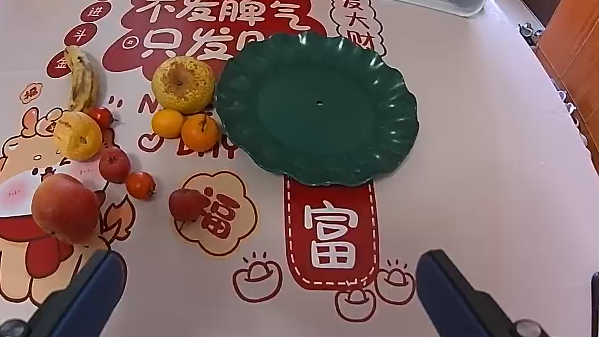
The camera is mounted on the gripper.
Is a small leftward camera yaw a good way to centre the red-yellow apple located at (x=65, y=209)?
yes
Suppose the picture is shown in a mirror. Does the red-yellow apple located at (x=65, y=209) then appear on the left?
no
